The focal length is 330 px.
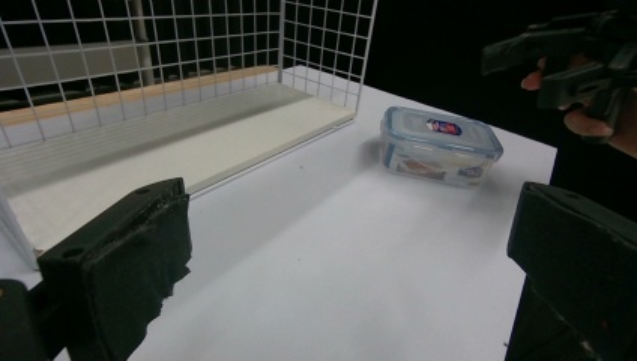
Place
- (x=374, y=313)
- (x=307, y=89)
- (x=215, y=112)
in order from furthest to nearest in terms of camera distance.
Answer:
(x=307, y=89) > (x=215, y=112) > (x=374, y=313)

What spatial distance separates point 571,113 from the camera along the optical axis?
0.316 metres

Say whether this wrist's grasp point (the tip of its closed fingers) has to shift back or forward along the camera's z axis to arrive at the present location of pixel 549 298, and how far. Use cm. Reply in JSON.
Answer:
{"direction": "back", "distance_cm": 3.9}

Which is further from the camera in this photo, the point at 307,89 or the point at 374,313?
the point at 307,89

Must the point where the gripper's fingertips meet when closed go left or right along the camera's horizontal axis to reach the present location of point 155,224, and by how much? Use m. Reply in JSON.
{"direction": "left", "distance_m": 0.046}

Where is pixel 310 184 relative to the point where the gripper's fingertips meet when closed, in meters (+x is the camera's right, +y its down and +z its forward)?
(-0.018, -0.004, 0.222)

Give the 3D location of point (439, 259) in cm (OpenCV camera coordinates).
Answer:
(9.8, 6.4, 26.5)

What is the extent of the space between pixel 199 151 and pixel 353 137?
201 mm

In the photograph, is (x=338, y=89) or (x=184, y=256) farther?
(x=338, y=89)

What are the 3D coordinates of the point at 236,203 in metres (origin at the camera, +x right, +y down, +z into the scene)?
(-0.074, 0.021, 0.294)

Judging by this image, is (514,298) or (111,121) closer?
(514,298)

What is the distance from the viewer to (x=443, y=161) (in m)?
0.349

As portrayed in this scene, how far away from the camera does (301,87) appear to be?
551 millimetres

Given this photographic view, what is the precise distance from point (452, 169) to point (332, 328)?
0.229 meters

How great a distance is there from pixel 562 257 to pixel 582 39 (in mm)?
301

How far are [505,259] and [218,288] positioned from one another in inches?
9.11

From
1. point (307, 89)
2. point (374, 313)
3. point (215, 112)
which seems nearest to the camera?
point (374, 313)

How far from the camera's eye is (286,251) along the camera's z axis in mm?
252

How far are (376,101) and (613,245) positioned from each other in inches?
21.30

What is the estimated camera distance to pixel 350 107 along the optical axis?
1.728 ft

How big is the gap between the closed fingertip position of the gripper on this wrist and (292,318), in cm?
12.4

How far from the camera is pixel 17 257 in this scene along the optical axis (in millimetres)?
214

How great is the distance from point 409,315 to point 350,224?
0.306ft

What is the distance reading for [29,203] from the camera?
0.242 meters

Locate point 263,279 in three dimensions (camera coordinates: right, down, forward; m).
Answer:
(-0.039, 0.069, 0.229)

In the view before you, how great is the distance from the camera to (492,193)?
1.188 feet

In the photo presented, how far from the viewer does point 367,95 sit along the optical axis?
1.962 ft
